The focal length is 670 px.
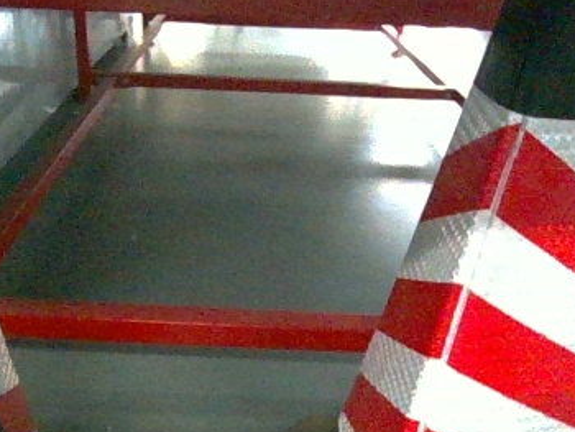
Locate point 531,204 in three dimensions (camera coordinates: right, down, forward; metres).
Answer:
(0.177, -0.007, 0.503)

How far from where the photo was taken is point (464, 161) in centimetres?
54.9

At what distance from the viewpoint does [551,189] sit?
0.501 m

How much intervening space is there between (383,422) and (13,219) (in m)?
0.747

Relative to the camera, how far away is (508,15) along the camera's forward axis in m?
0.519

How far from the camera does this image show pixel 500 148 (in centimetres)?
49.8

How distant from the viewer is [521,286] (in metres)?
0.522

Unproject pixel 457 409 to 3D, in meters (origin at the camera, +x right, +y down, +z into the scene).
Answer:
(0.142, 0.162, 0.550)

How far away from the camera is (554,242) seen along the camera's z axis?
0.513 meters

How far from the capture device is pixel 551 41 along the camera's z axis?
47.6 centimetres

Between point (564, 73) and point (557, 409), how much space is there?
0.903 ft

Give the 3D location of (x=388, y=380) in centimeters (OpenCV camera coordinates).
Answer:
(9.5, 15.6, 62.2)

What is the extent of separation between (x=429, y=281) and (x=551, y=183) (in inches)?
5.01

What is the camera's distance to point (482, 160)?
1.701 ft

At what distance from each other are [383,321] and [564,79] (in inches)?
11.23

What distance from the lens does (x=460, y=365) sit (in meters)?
0.538
